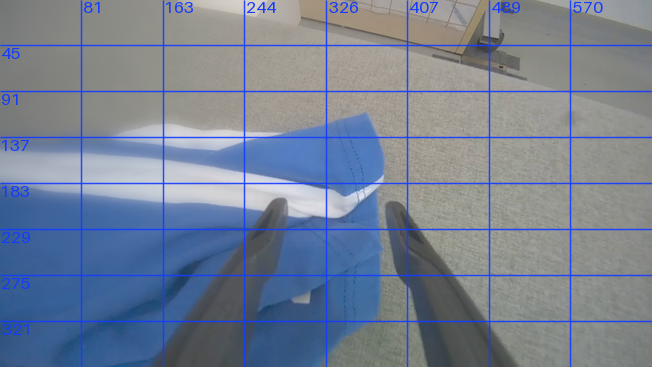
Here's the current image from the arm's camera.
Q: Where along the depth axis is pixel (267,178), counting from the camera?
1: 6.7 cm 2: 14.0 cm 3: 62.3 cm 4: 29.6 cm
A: 2
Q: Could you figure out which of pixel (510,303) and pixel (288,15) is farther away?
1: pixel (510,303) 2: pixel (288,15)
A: 2
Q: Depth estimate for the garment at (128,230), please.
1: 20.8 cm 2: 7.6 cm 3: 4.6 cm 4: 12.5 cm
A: 4
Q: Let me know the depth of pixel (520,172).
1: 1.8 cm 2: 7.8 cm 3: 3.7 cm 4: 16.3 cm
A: 4
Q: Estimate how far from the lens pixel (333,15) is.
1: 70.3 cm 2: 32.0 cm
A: 1
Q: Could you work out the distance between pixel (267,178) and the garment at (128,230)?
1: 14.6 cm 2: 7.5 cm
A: 2
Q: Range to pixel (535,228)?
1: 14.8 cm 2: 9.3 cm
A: 1
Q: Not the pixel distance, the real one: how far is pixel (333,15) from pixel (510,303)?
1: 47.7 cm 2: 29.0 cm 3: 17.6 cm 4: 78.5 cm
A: 4
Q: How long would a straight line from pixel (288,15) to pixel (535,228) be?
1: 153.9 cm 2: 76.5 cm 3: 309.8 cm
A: 2
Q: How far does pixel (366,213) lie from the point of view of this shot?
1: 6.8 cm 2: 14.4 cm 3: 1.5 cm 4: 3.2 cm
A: 2
